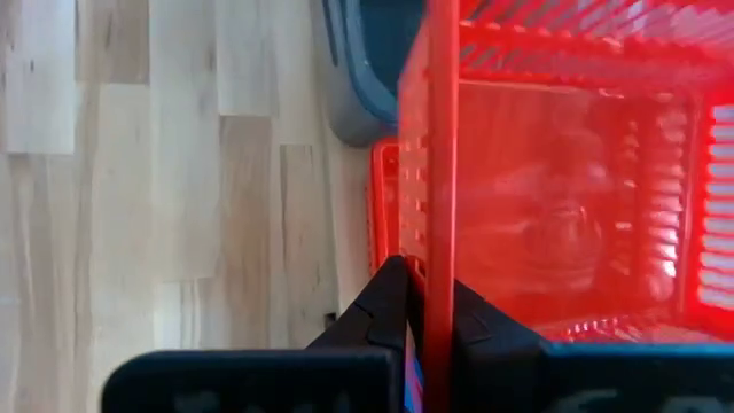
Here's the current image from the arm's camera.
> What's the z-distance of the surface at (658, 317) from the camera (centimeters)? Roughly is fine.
It's roughly 21cm from the lens.
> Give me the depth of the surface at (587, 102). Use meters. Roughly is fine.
0.19m from the camera.
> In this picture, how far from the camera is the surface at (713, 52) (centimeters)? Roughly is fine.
18cm or so.
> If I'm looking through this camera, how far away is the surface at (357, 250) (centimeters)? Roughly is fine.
I'd estimate 25cm.
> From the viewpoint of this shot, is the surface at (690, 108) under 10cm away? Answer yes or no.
No.
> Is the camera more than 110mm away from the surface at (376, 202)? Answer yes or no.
Yes.
